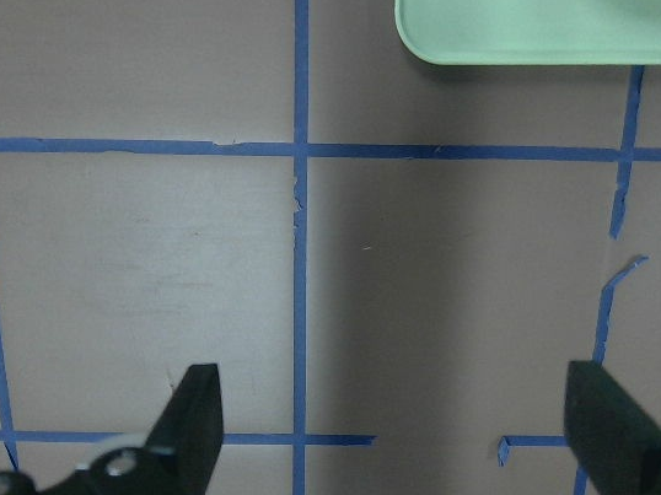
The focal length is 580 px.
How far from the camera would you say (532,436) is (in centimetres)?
47.5

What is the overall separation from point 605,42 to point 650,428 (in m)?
0.356

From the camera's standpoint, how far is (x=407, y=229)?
43.1cm

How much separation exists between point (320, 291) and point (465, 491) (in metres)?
0.218

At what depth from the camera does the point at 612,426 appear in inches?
4.59

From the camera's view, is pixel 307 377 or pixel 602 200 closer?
pixel 602 200

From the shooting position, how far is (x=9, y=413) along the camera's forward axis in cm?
47.7

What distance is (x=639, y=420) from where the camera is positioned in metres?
0.112

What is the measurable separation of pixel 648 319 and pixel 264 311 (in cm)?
30.1

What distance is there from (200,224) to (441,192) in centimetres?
18.0

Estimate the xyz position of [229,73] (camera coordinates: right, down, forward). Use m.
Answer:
(-0.071, -0.122, 0.404)

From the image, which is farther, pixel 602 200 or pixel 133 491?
pixel 602 200

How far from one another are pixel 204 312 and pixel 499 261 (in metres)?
0.230

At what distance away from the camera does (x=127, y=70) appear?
40.5 cm

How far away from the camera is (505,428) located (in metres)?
0.473

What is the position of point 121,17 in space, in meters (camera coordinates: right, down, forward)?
(-0.143, -0.158, 0.396)

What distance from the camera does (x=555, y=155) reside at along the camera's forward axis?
414 mm

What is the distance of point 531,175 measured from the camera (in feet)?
1.371

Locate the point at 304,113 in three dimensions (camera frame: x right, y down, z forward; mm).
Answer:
(-19, -96, 409)

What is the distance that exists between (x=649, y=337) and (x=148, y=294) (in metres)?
0.395

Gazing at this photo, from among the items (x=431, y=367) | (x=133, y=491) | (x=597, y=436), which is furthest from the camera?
(x=431, y=367)

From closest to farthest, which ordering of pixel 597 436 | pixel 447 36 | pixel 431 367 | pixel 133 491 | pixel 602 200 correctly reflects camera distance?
pixel 133 491, pixel 597 436, pixel 447 36, pixel 602 200, pixel 431 367

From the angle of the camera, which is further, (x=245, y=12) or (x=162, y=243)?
(x=162, y=243)
